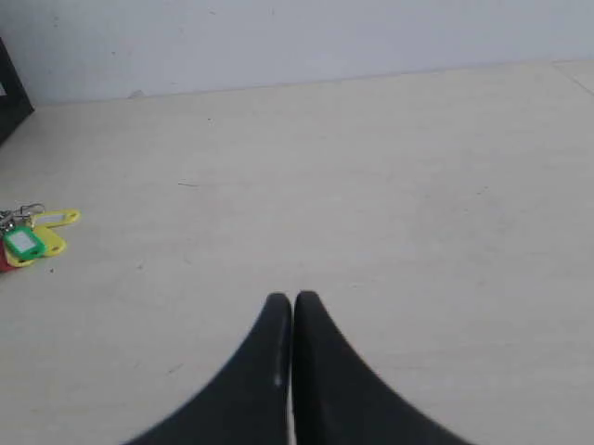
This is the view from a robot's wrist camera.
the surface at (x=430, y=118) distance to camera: 537 millimetres
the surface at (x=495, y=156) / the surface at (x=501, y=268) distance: 161 millimetres
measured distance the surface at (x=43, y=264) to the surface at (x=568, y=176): 471 millimetres
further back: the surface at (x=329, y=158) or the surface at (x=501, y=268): the surface at (x=329, y=158)
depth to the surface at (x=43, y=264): 391 millimetres
